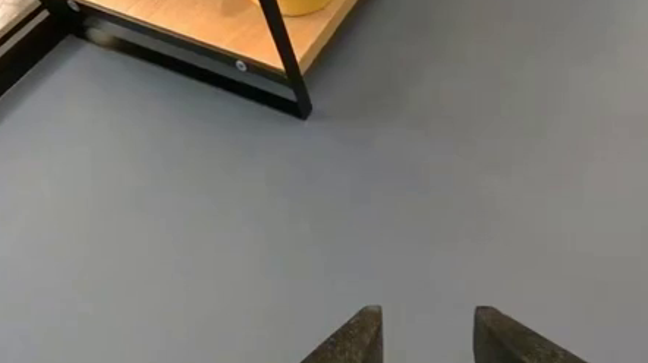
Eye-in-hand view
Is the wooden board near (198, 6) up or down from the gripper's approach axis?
Go up.
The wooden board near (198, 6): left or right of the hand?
Left, no doubt.
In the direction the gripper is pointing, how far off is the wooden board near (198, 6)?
9.6in along the approach axis.
